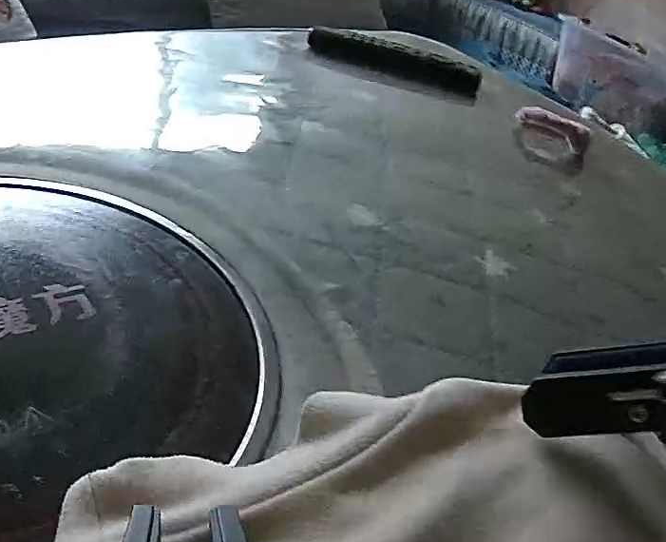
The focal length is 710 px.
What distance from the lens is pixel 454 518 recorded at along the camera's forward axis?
0.178m

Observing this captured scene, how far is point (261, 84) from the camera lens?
51.0cm

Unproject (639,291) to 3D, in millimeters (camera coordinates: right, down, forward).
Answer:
(177, 7, 377)

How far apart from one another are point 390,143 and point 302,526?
33.1 cm

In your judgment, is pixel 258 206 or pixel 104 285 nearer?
pixel 104 285

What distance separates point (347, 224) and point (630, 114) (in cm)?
170.0

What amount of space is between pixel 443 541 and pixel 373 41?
553 mm

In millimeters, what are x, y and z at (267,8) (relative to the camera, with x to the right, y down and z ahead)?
(-158, -745, 1898)

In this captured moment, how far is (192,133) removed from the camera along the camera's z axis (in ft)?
1.328

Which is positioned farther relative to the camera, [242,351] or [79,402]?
[242,351]

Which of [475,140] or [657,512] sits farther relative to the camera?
[475,140]

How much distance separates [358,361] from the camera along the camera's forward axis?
0.845 feet

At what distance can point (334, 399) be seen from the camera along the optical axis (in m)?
0.216

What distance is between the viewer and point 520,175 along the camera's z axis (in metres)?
0.477

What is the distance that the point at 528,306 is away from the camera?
328mm

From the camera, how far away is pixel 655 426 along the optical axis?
0.590 ft

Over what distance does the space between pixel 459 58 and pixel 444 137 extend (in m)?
0.274
